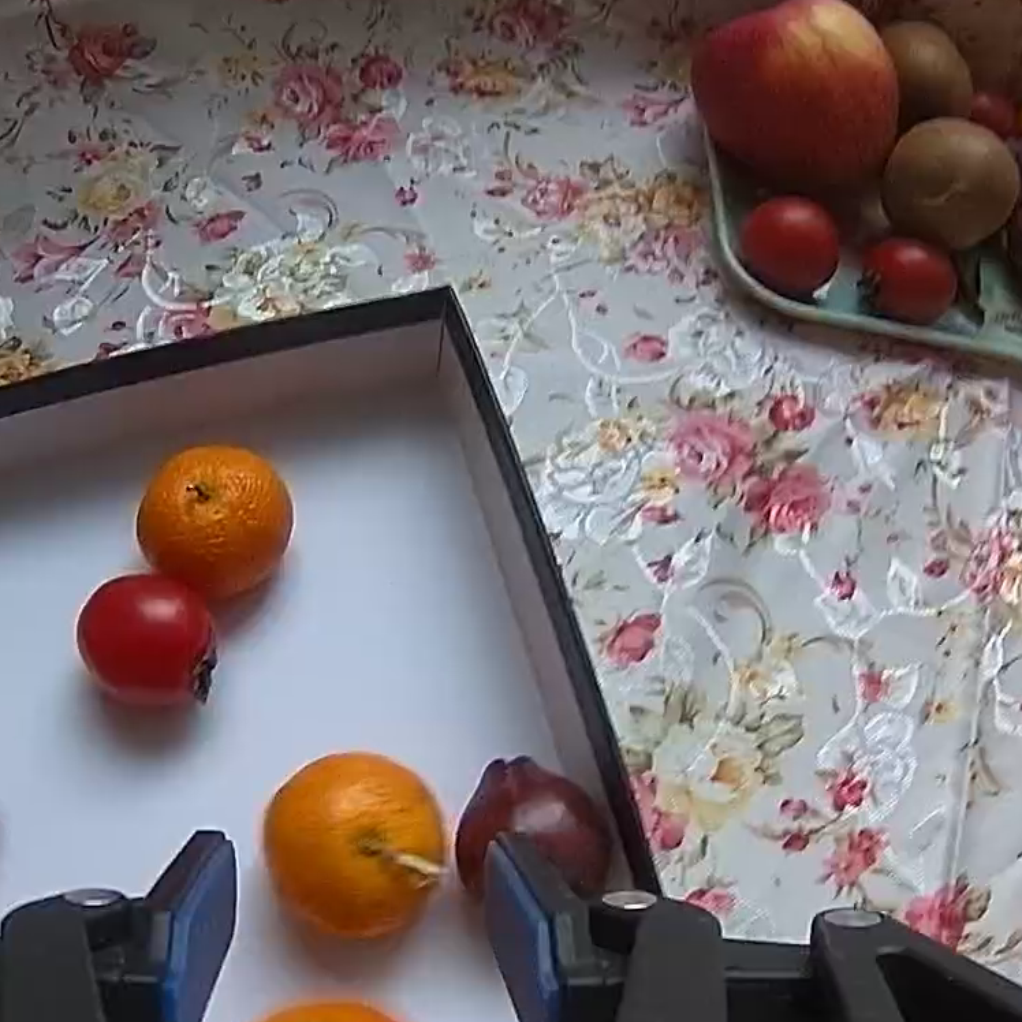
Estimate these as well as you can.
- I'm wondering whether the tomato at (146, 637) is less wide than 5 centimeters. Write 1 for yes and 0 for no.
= 1
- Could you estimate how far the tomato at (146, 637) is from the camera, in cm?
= 23.8
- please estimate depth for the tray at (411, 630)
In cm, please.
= 26.4
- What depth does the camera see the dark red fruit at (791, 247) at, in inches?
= 11.6
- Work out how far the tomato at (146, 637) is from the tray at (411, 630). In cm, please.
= 6.9
